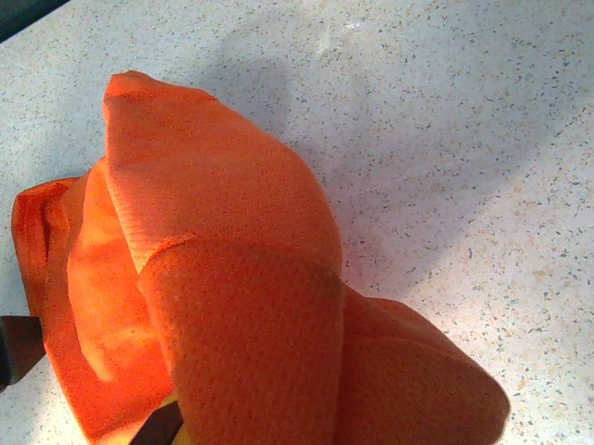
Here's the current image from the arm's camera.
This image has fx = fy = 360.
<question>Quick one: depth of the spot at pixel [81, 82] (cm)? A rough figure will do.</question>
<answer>44 centimeters.</answer>
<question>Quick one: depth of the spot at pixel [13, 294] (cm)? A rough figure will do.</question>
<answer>42 centimeters.</answer>
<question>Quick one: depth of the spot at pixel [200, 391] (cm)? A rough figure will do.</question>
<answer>7 centimeters.</answer>
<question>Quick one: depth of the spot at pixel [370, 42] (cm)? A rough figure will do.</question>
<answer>32 centimeters.</answer>
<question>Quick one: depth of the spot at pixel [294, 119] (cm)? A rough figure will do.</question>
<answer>33 centimeters.</answer>
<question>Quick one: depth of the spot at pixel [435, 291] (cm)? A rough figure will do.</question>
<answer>27 centimeters.</answer>
